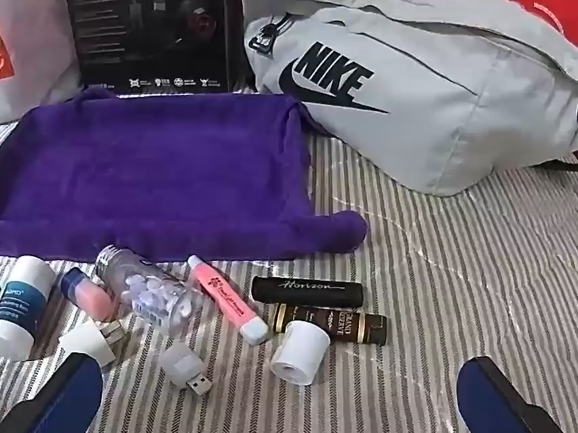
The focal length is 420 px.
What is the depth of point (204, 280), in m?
0.302
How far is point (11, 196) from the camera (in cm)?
37.6
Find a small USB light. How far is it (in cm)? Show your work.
Location: (186, 363)
Edges: (164, 349), (207, 391)
Size in pixels = sqrt((207 - 164)^2 + (391 - 349)^2) = 60 px
Physical size ≈ 3.7 cm
Depth = focal length * physical size / size in pixels = 420 * 3.7 / 60 = 25.9 cm
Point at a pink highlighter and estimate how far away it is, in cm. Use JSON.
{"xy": [227, 299], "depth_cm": 29.0}
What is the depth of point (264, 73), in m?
0.476
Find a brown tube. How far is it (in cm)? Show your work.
Location: (332, 322)
Edges: (269, 319), (386, 330)
Size in pixels = sqrt((386 - 269)^2 + (330 - 319)^2) = 118 px
Physical size ≈ 8.1 cm
Depth = focal length * physical size / size in pixels = 420 * 8.1 / 118 = 28.8 cm
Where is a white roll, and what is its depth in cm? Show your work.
Location: (300, 352)
Edges: (279, 343), (321, 363)
Size in pixels = sqrt((321 - 279)^2 + (363 - 343)^2) = 47 px
Physical size ≈ 2.8 cm
Depth = focal length * physical size / size in pixels = 420 * 2.8 / 47 = 25.0 cm
